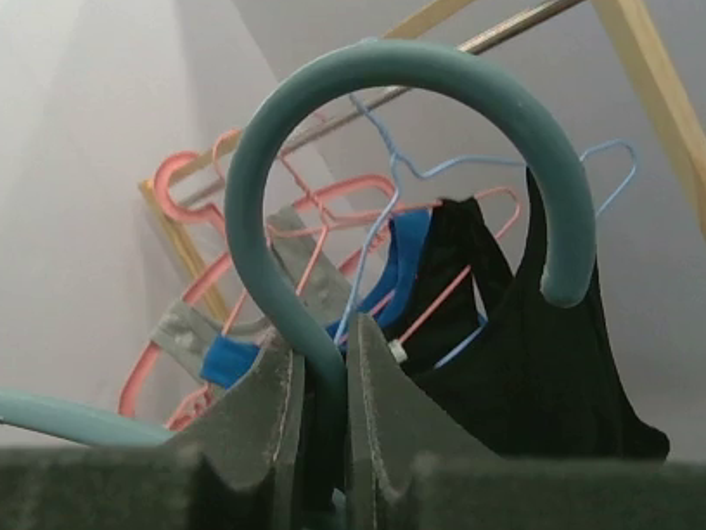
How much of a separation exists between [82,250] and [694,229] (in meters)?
0.652

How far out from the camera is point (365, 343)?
12.2 cm

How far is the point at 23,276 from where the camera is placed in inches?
28.51

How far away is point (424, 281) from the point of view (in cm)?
62.0

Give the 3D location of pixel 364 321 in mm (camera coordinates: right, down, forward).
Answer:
(2, 11, 137)

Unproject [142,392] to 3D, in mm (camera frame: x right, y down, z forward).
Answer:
(-244, 147, 785)

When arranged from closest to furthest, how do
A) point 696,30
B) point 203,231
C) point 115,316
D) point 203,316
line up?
point 696,30 < point 203,316 < point 115,316 < point 203,231

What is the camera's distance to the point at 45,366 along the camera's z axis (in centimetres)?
72.8

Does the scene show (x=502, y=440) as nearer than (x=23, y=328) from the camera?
Yes

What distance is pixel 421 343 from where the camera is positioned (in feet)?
1.972

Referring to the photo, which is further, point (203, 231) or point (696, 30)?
point (203, 231)

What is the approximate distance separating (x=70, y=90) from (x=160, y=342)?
0.326 metres

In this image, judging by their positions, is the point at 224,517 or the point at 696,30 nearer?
the point at 224,517

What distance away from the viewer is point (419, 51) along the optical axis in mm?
97

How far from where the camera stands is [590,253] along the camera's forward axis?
0.101 m

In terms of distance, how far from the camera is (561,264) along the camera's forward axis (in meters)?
0.102

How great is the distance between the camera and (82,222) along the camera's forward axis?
2.515ft

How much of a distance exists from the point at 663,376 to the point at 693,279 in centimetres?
14.6

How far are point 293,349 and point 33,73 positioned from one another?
0.762 metres

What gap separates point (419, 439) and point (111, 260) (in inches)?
29.83

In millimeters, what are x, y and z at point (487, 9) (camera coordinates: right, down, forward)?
(118, -225, 595)

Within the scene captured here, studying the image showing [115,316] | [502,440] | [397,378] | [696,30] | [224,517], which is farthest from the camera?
[115,316]

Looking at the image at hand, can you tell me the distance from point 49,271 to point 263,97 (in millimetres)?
368
